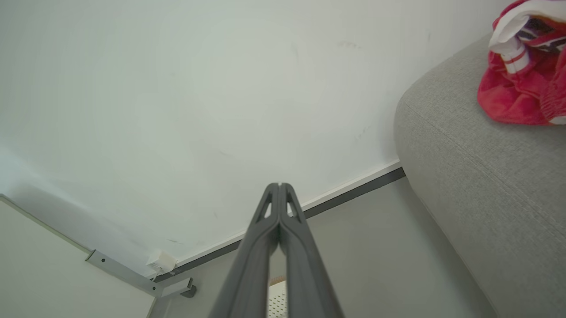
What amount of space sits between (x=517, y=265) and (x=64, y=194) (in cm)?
117.5

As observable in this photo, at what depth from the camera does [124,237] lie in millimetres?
901

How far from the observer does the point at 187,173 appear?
69.2 cm

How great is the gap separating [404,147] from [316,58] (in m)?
0.279

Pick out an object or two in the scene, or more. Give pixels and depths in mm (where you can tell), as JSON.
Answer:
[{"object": "clothing", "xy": [522, 94]}, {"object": "seat", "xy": [486, 176], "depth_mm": 216}]

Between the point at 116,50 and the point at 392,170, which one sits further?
the point at 392,170

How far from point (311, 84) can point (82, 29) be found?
0.541 meters

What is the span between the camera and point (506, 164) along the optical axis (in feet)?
0.658

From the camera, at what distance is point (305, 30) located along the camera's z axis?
457 mm

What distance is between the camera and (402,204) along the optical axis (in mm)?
615

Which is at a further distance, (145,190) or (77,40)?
(145,190)

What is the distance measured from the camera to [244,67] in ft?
1.654

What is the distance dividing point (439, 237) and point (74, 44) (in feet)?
3.210

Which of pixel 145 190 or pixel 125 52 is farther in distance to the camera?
pixel 145 190

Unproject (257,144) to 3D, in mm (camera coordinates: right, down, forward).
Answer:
(-71, -93, 623)

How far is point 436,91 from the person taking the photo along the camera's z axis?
0.323 meters

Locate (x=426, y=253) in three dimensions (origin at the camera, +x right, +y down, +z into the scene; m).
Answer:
(0.339, 0.179, 0.489)

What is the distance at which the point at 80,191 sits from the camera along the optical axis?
2.470 feet
